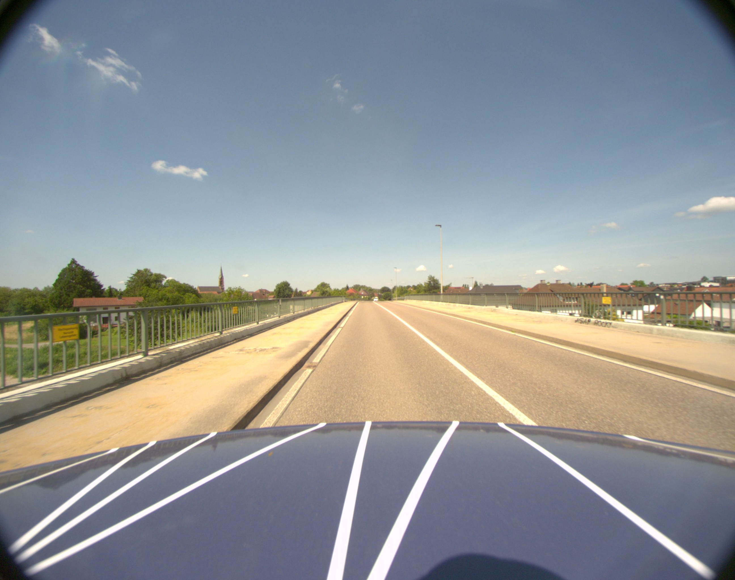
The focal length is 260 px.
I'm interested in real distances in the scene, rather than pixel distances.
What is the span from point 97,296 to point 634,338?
11486cm

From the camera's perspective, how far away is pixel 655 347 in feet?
19.9

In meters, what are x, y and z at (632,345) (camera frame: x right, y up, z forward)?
(6.49, -1.28, 6.35)

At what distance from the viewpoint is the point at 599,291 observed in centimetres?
4744

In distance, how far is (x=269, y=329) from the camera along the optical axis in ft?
34.0

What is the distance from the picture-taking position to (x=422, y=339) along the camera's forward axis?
871 centimetres

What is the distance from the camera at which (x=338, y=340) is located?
9.13m

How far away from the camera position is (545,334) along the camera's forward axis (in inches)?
319

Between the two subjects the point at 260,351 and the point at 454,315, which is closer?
the point at 260,351

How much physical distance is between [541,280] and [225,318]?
2206 inches

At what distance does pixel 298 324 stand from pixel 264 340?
404 centimetres

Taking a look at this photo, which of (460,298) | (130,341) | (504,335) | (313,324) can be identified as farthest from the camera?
(460,298)

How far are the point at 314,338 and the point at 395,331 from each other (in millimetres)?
3425

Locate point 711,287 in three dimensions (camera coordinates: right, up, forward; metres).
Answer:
(87.65, 1.31, 66.11)

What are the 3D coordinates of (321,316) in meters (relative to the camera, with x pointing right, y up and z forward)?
(-3.00, -1.52, 16.51)

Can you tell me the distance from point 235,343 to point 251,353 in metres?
1.36

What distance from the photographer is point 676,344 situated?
625 centimetres

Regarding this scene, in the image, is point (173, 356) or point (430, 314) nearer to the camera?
point (173, 356)

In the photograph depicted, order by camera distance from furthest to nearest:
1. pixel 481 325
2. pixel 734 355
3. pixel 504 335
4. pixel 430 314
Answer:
pixel 430 314
pixel 481 325
pixel 504 335
pixel 734 355

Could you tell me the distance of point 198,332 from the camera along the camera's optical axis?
6.32 metres

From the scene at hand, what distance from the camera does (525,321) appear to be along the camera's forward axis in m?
11.4

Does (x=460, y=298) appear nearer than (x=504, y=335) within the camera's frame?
No

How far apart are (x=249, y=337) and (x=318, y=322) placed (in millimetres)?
4694
